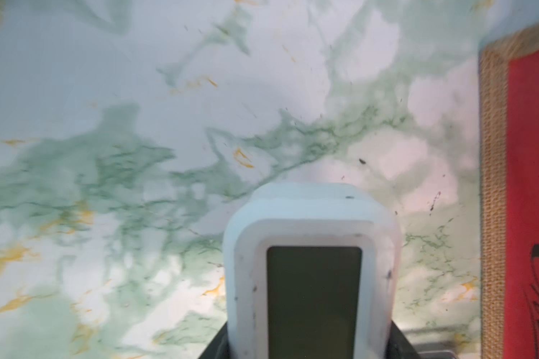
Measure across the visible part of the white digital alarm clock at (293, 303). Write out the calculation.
Real size: about 5.0 cm
Edge pixels: (227, 303), (392, 303)
Size in the image = 392 - 227 = 165 px
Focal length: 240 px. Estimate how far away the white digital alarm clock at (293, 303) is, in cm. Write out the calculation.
Distance = focal length * real size / size in the image = 240 * 5.0 / 165 = 7.3 cm
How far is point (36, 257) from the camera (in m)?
0.12
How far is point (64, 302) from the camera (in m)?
0.13
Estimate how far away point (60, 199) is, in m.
0.12
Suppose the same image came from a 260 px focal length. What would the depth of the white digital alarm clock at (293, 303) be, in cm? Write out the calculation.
Distance = focal length * real size / size in the image = 260 * 5.0 / 165 = 7.9 cm
